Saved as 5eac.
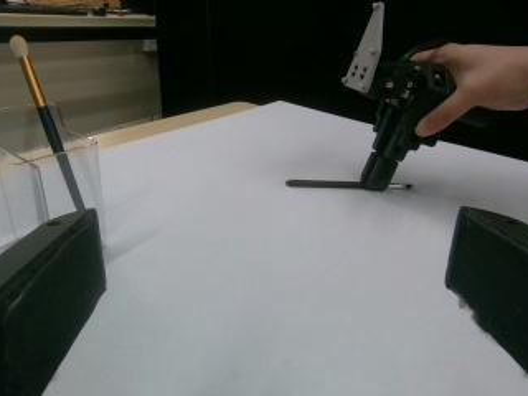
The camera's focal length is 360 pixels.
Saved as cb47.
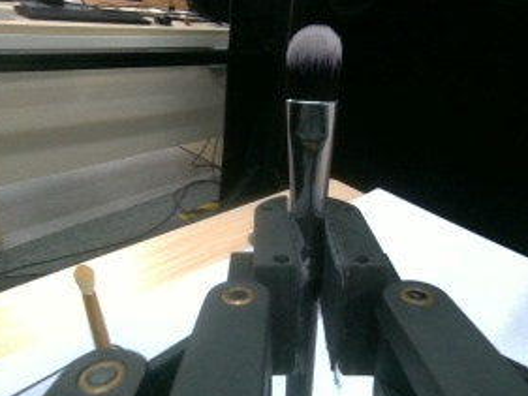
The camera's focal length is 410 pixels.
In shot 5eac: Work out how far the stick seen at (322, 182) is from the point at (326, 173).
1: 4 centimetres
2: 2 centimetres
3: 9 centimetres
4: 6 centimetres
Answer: 1
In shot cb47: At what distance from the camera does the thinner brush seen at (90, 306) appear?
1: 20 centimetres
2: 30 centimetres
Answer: 1
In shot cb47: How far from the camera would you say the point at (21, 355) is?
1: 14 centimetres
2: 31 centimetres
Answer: 2
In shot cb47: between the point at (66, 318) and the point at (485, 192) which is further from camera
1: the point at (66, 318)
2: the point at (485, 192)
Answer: 2
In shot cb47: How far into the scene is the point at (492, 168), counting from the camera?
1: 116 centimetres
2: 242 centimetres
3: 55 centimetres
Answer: 1
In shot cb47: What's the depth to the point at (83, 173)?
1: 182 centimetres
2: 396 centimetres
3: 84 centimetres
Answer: 1
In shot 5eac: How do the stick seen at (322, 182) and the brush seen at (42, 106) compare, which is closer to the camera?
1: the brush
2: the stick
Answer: 1
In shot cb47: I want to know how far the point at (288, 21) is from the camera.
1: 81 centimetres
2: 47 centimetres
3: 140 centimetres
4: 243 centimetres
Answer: 3
